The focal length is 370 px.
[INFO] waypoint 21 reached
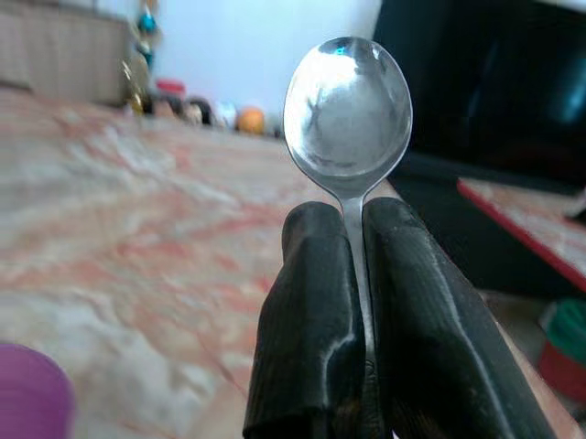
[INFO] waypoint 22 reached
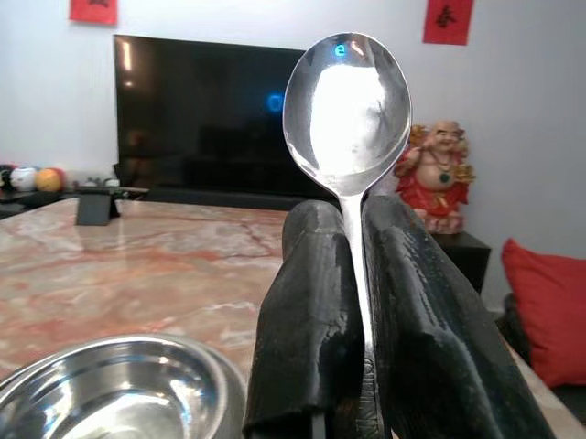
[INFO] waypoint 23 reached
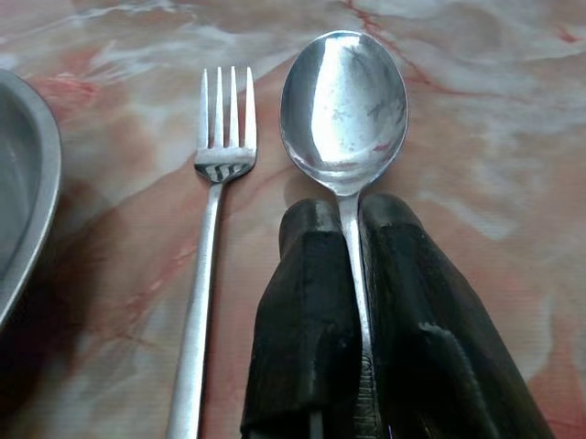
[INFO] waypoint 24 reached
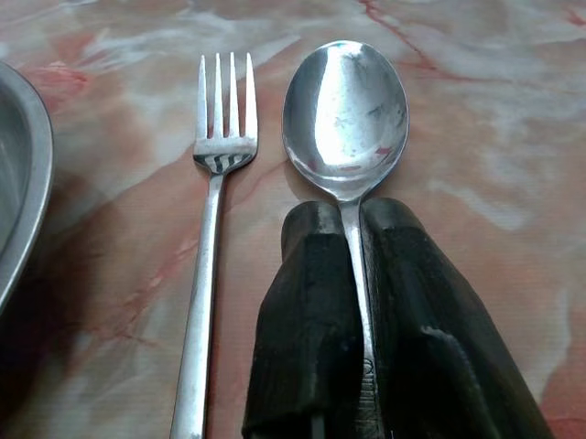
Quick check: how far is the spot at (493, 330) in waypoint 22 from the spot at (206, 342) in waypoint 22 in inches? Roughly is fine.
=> Around 15 in.
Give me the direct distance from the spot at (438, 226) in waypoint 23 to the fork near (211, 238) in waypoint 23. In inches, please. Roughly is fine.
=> Just about 3 in.
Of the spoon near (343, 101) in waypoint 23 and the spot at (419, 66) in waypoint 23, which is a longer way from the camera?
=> The spot at (419, 66) in waypoint 23 is more distant.
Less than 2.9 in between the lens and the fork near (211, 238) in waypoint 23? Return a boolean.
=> false
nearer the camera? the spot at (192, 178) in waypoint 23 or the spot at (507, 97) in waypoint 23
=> The spot at (192, 178) in waypoint 23 is nearer the lens.
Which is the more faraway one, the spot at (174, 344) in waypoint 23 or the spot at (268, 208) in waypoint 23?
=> The farther one is the spot at (268, 208) in waypoint 23.
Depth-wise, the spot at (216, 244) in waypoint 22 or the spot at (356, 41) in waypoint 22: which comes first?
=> Pretty sure it's the spot at (356, 41) in waypoint 22.
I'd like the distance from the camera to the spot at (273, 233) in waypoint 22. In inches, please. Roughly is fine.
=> Looks like 32 in.
